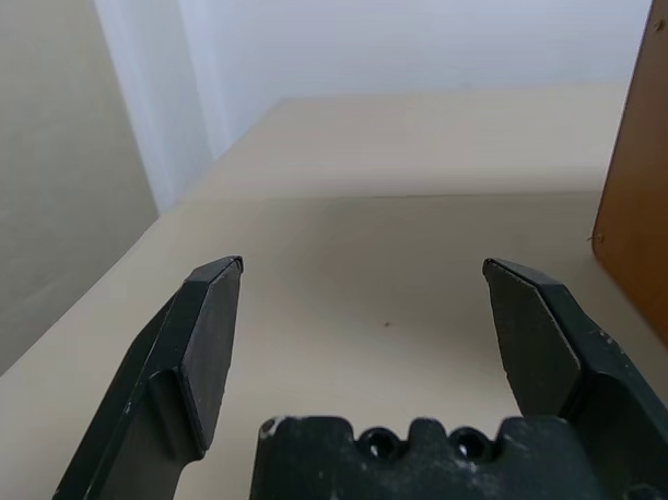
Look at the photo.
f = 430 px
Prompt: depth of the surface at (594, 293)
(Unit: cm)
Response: 25.6 cm

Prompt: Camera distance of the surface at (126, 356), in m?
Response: 0.069 m

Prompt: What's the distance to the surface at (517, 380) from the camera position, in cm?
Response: 9.0 cm

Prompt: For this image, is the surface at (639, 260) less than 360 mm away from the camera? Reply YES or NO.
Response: YES

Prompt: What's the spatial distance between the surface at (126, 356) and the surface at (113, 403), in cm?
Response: 0.9 cm

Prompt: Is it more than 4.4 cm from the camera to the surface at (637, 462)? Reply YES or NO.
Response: YES

